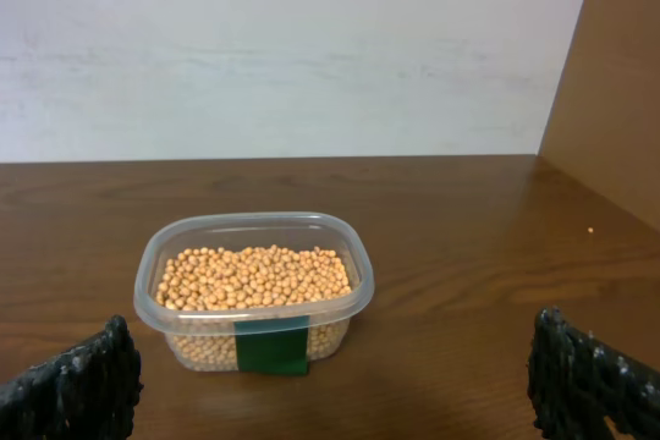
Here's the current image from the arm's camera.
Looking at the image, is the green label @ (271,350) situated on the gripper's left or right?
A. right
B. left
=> B. left
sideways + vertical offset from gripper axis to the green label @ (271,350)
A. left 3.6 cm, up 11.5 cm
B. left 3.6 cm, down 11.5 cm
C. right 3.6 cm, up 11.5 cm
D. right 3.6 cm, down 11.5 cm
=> B. left 3.6 cm, down 11.5 cm
